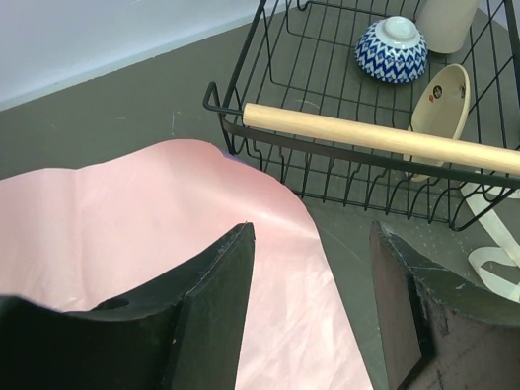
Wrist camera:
can u tell if the wooden handle at <479, 156> is left or right of gripper right
if the hand moves 7 centimeters straight ahead, does it still fall short of the wooden handle at <479, 156> yes
